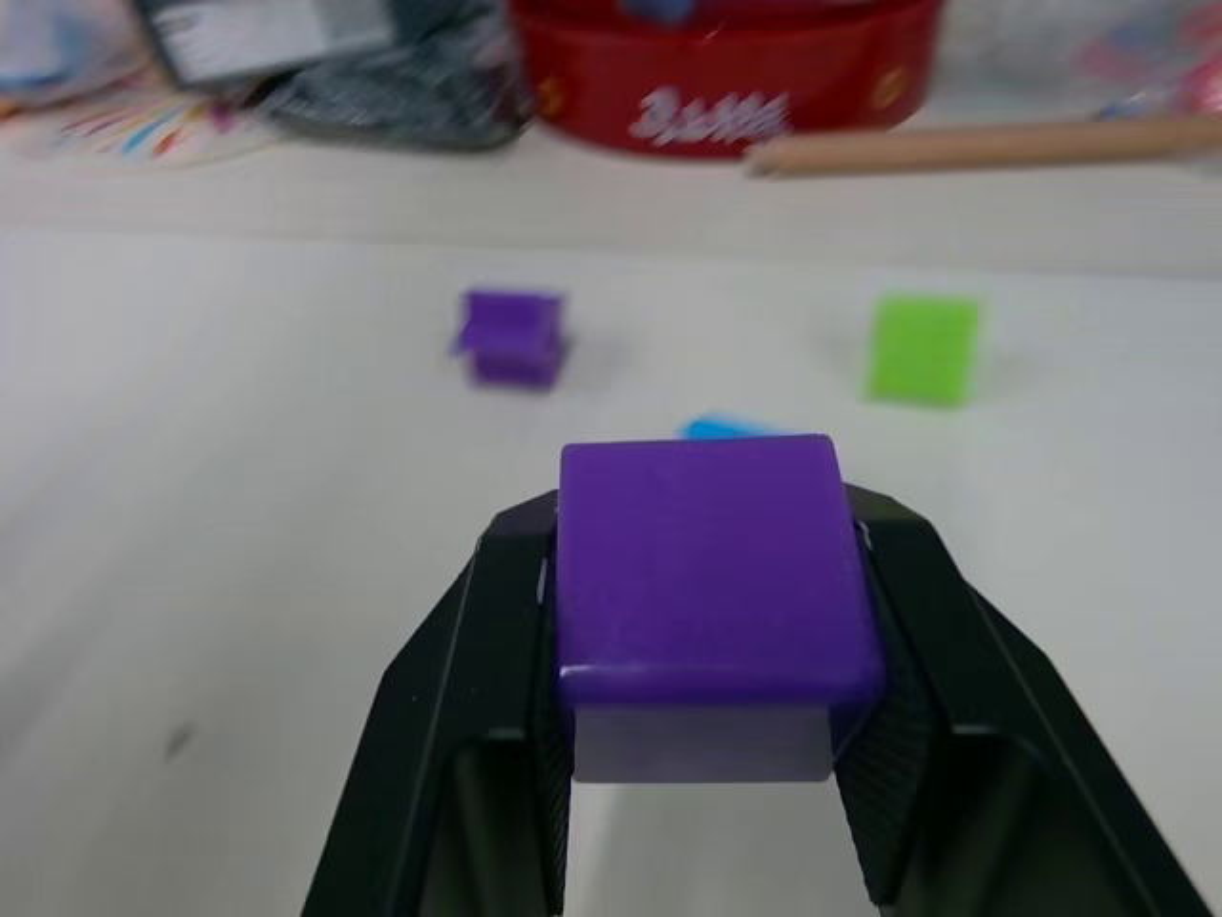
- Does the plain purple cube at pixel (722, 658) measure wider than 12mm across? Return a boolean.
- true
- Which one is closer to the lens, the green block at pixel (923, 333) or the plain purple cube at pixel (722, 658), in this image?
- the plain purple cube
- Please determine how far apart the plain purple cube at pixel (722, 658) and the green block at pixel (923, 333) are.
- about 190mm
